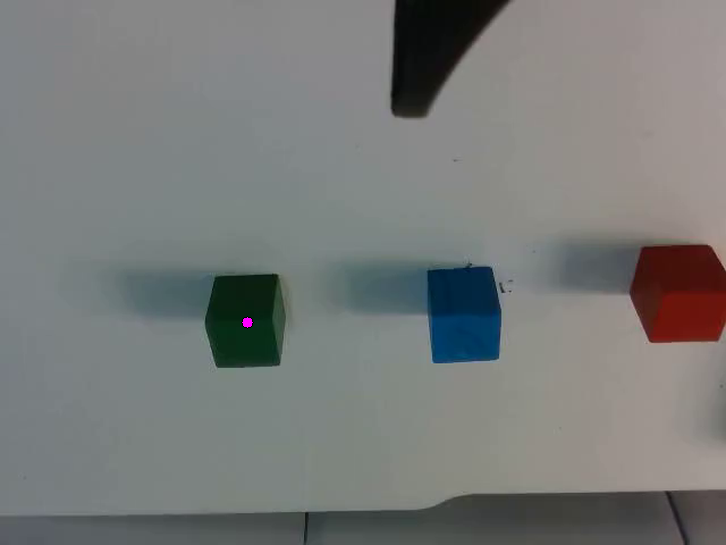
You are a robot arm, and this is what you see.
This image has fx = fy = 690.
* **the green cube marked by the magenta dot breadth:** 61 mm
